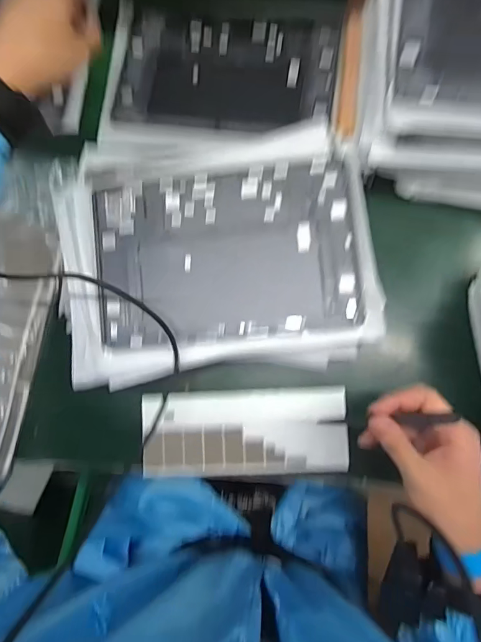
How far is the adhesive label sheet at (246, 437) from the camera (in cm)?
45.2
